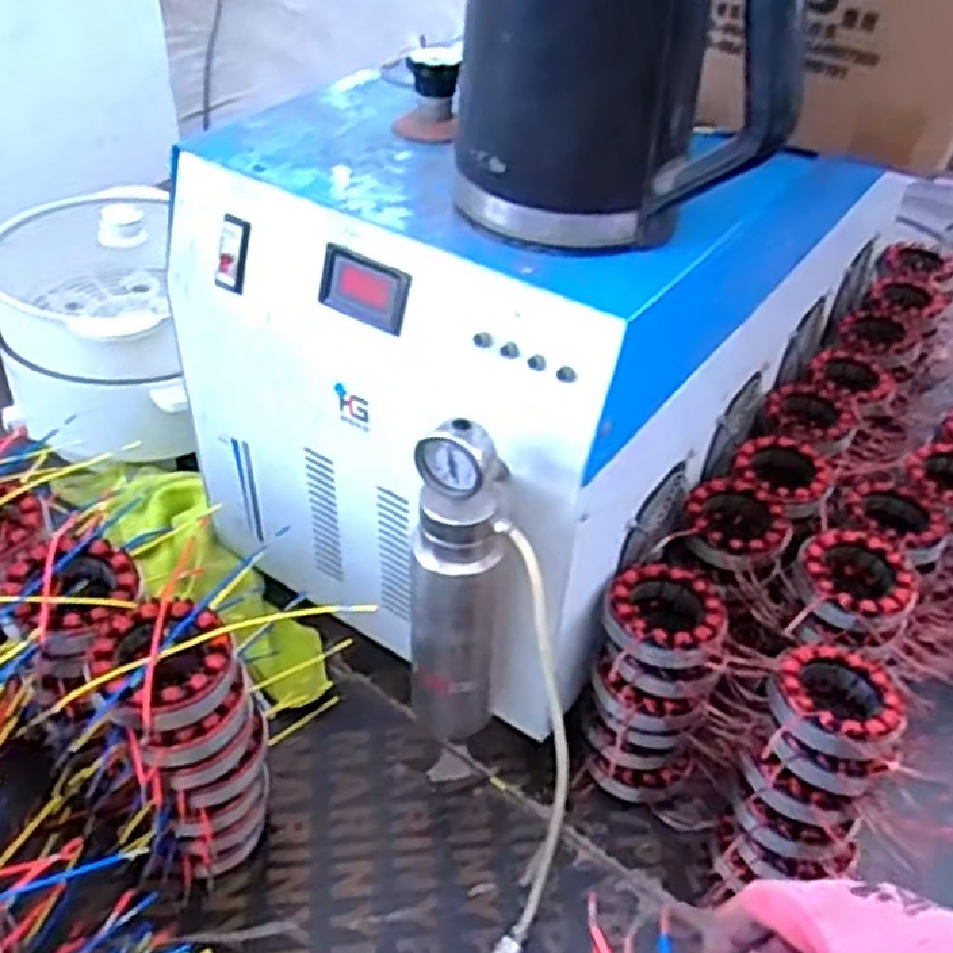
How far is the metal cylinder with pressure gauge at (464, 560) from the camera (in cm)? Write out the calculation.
Endpoints: (462, 418), (452, 742)
Physical size ≈ 22.0 cm
Size in the image = √((462 − 452)² + (742 − 418)²) = 324 px
Focal length ≈ 950 px
Distance from the camera = focal length × physical size / size in the image = 950 × 22.0 / 324 = 64.5 cm
